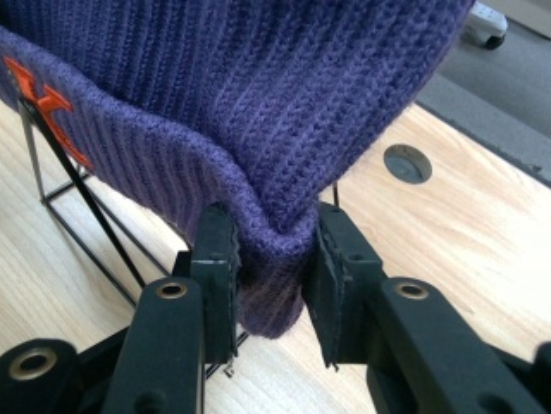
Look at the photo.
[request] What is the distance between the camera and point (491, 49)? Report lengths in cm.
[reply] 158.8
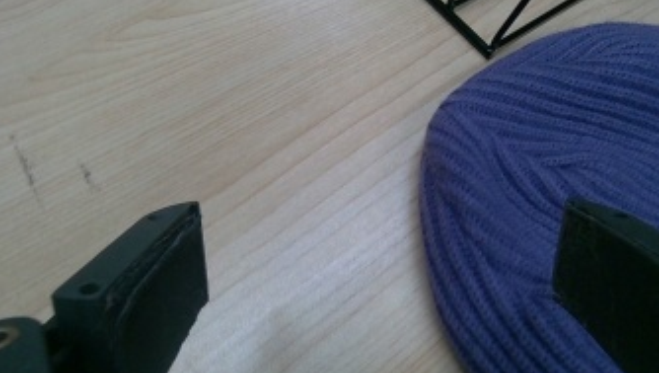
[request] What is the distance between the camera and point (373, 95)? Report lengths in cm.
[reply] 20.1
